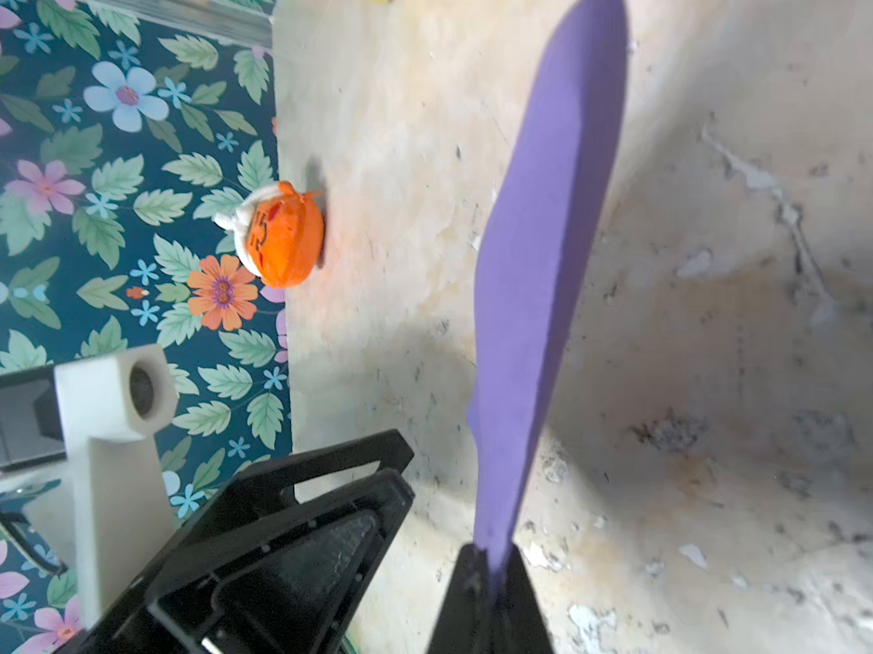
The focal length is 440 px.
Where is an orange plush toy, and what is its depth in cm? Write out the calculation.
Position in the image: (275, 224)
Edge pixels: (254, 191), (309, 274)
Size in the image = sqrt((309 - 254)^2 + (274 - 191)^2) = 100 px
Real size ≈ 9.3 cm
Depth = focal length * real size / size in the image = 440 * 9.3 / 100 = 40.9 cm
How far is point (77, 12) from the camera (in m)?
0.589
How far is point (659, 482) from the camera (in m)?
0.134
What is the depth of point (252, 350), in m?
0.678
